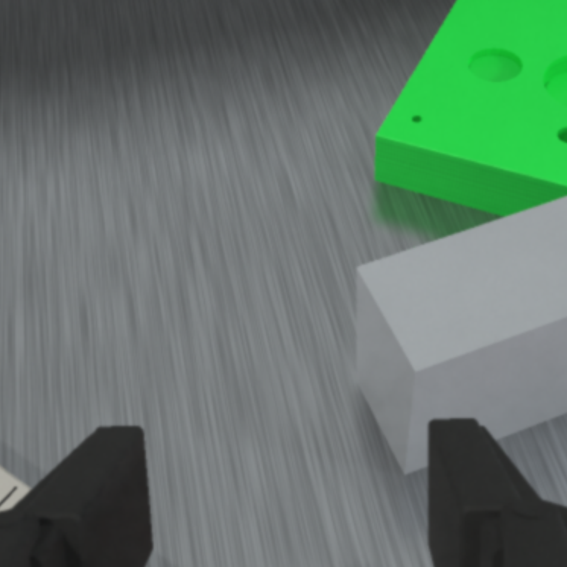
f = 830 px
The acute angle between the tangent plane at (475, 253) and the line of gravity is 90 deg.
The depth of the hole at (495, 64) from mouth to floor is 0.4 cm.
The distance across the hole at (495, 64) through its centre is 2.4 cm.
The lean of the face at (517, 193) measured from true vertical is 0 deg.
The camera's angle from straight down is 40 deg.
